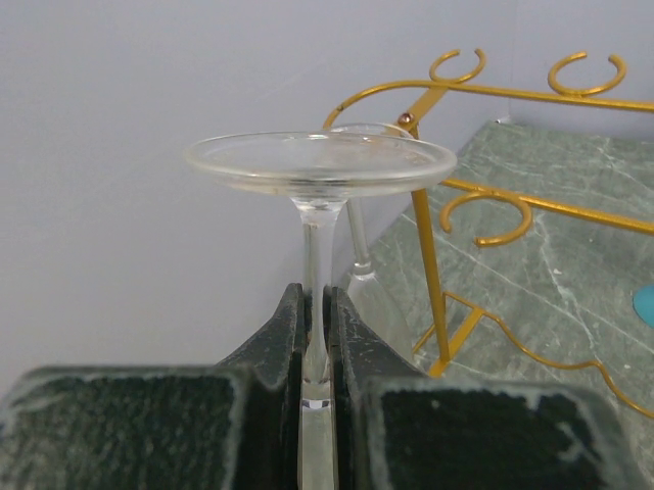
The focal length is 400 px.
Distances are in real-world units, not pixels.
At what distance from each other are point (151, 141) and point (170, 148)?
1.7 centimetres

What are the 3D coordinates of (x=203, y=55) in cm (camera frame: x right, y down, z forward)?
(-10.4, -16.3, 33.7)

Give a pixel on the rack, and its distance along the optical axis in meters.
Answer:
(425,233), 0.287 meters

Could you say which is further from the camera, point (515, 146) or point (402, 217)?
point (515, 146)

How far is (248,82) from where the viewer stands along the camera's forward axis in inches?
14.96

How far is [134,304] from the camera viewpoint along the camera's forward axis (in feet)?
1.212

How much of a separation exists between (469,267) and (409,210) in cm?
16.3

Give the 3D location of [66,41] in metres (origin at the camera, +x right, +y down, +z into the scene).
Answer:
(-0.173, -0.138, 0.264)

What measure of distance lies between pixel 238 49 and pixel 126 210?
0.174m

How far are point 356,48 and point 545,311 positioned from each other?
390 mm

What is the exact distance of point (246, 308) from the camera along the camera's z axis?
0.486 m

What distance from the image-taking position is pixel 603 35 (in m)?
0.645

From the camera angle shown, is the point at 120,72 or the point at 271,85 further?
the point at 271,85

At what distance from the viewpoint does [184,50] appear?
0.323m

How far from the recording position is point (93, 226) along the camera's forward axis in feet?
1.045

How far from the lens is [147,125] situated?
323 mm

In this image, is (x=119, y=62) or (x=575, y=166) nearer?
(x=119, y=62)

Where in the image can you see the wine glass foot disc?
[320, 163]

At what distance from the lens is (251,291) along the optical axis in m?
0.482
